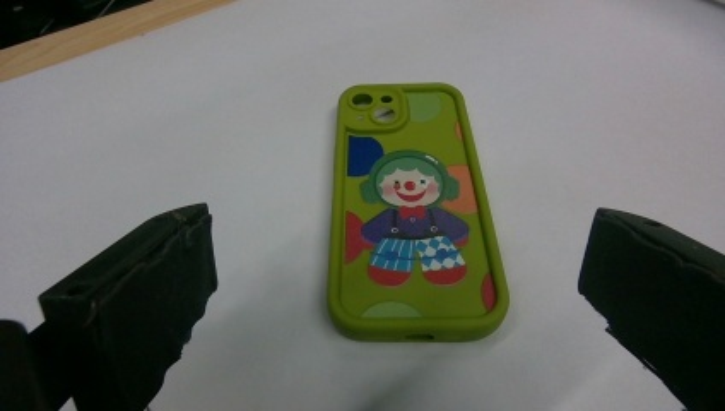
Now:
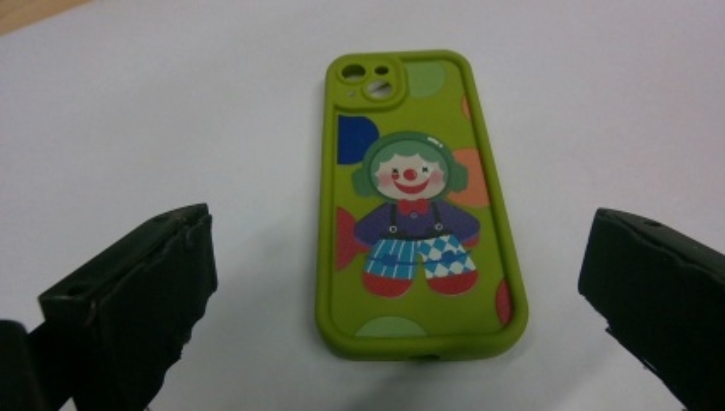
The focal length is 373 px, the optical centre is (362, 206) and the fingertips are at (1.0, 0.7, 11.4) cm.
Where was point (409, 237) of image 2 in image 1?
[408, 237]
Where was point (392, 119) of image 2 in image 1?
[395, 139]
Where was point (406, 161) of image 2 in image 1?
[406, 175]
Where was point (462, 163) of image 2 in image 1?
[455, 177]
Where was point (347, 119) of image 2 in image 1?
[357, 139]
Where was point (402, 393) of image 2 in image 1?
[401, 370]
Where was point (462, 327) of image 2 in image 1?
[452, 312]
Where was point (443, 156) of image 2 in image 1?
[438, 171]
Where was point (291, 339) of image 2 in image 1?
[304, 323]
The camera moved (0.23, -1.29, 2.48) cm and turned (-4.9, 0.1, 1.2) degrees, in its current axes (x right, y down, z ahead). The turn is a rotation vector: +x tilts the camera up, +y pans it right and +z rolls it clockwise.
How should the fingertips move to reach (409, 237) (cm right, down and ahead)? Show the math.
In image 1: (408, 237)
Lens distortion: small
With the camera's turn undone = (408, 237) rotated by (4.9, -0.1, -1.2) degrees = (407, 204)
Disparity in y = 204 − 237 = -33 px
Pixels from centre = 204 − 206 = -2 px
Depth = (focal length × move down − pixels from centre × move ahead) / disparity = (373 × (-1.29) − (-2) × 2.48) / (-33) = (-481.17 − (-4.96)) / (-33) = -476.21 / (-33) = 14.4 cm
Right of the camera = (x − centre x) × depth / focal length = (409 − 362) × 14.4 / 373 = 1.8 cm
Down from the camera = (y − centre y) × depth / focal length = (237 − 206) × 14.4 / 373 = 1.2 cm
Offset = (right, down, depth) − fingertips = (1.8, 1.2, 14.4) − (1.0, 0.7, 11.4) = (0.8, 0.5, 3.0) cm
Would the fingertips close on that exact spot? no
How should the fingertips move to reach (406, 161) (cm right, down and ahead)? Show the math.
In image 1: (406, 175)
Lens distortion: small
With the camera's turn undone = (406, 175) rotated by (4.9, -0.1, -1.2) degrees = (405, 142)
Disparity in y = 142 − 161 = -19 px
Pixels from centre = 142 − 206 = -64 px
Depth = (focal length × move down − pixels from centre × move ahead) / disparity = (373 × (-1.29) − (-64) × 2.48) / (-19) = (-481.17 − (-158.72)) / (-19) = -322.45 / (-19) = 17.0 cm
Right of the camera = (x − centre x) × depth / focal length = (406 − 362) × 17.0 / 373 = 2.0 cm
Down from the camera = (y − centre y) × depth / focal length = (161 − 206) × 17.0 / 373 = -2.1 cm
Offset = (right, down, depth) − fingertips = (2.0, -2.1, 17.0) − (1.0, 0.7, 11.4) = (1.0, -2.8, 5.6) cm
Would the fingertips close on that exact spot? no
